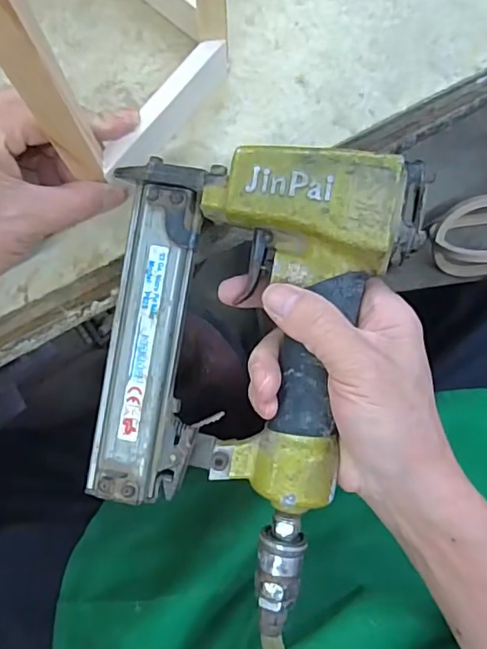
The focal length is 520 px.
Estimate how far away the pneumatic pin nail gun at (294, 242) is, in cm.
25.4
